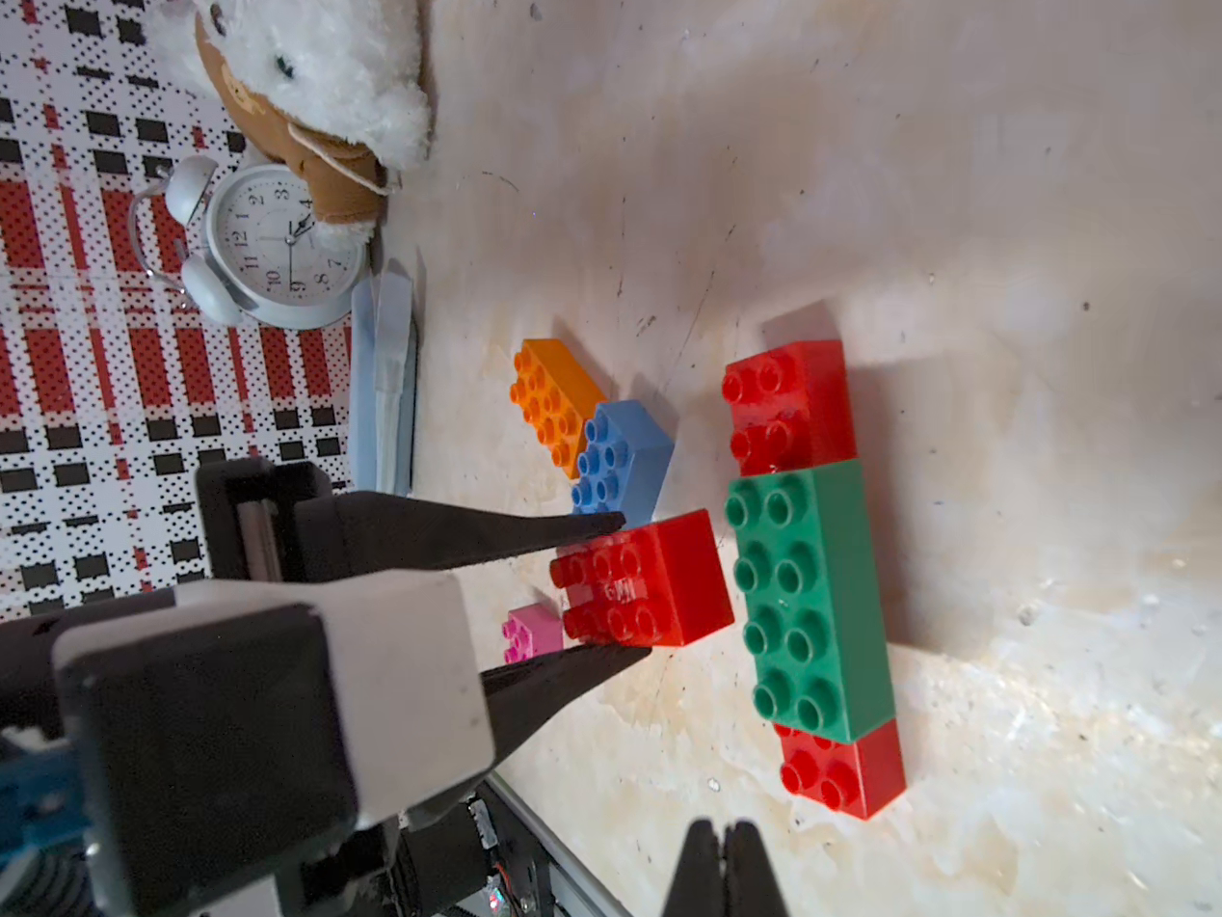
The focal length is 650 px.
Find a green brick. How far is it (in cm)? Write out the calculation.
Pixel: (814, 601)
Edge pixels: (748, 616), (879, 598)
Size in pixels = sqrt((879 - 748)^2 + (616 - 598)^2) = 132 px
Actual size: about 3.5 cm
Distance from the camera = focal length * actual size / size in pixels = 650 * 3.5 / 132 = 17.2 cm
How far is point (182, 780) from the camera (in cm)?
7.6
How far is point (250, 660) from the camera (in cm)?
8.2
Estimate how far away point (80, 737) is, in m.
0.072
